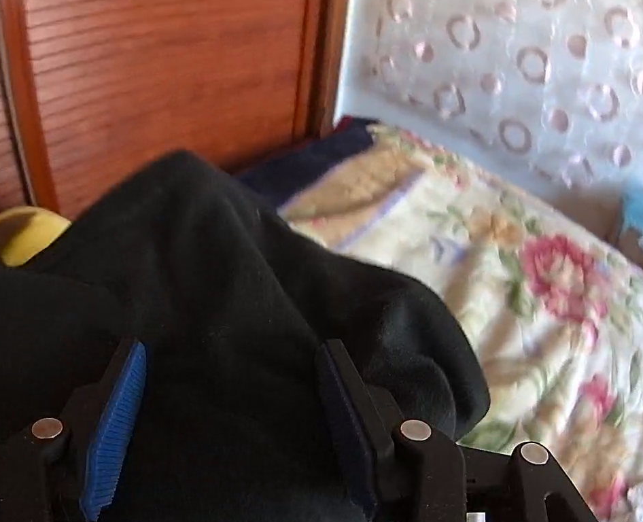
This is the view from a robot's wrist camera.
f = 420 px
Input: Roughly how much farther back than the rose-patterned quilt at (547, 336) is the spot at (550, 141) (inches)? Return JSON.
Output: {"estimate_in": 32.6}
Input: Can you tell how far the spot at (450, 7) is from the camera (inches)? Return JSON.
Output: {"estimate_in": 57.2}
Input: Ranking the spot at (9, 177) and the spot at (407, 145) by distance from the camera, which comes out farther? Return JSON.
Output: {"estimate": "spot at (407, 145)"}
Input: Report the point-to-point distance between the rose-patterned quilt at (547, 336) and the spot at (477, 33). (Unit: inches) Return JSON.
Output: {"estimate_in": 52.6}
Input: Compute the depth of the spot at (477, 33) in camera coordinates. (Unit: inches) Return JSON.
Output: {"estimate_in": 57.2}
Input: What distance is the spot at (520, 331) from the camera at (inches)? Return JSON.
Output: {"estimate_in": 25.8}
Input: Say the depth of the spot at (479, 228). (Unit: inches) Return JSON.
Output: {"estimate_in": 34.2}
